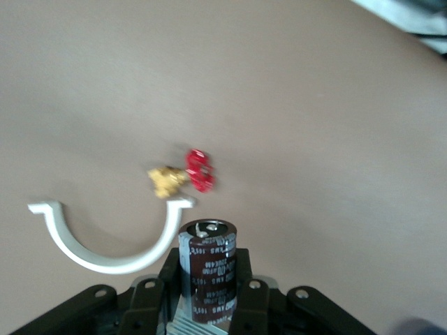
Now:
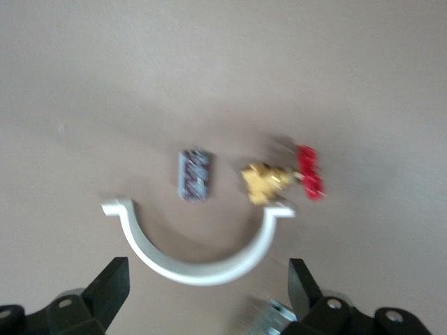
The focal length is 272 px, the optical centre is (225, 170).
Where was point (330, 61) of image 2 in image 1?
[213, 85]
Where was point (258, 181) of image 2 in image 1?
[160, 178]
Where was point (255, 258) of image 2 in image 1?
[164, 246]
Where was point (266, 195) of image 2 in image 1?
[168, 190]
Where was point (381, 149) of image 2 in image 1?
[260, 151]
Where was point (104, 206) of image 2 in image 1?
[30, 205]
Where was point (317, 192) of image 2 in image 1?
[205, 184]
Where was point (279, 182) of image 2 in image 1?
[176, 179]
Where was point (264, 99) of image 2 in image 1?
[166, 115]
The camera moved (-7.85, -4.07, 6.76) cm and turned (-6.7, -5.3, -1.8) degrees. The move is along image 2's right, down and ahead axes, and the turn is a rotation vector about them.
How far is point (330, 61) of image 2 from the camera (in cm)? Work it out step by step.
Same point in image 1: (213, 85)
Lens distortion: small
With the camera's turn undone = (213, 85) rotated by (6.7, 5.3, 1.8) degrees = (242, 49)
Disparity in x = 242 - 330 = -88 px
Pixels from centre = 242 - 225 = 17 px
Depth = (focal length * move right - pixels from centre * move ahead) / disparity = (272 * (-7.85) - 17 * 6.76) / (-88) = (-2135.2 - 114.92) / (-88) = -2250.12 / (-88) = 25.6 cm
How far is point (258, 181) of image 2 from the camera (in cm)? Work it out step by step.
Same point in image 1: (160, 178)
Lens distortion: small
With the camera's turn undone = (160, 178) rotated by (6.7, 5.3, 1.8) degrees = (186, 145)
Disparity in x = 186 - 258 = -72 px
Pixels from centre = 186 - 225 = -39 px
Depth = (focal length * move right - pixels from centre * move ahead) / disparity = (272 * (-7.85) - (-39) * 6.76) / (-72) = (-2135.2 - (-263.64)) / (-72) = -1871.56 / (-72) = 26.0 cm
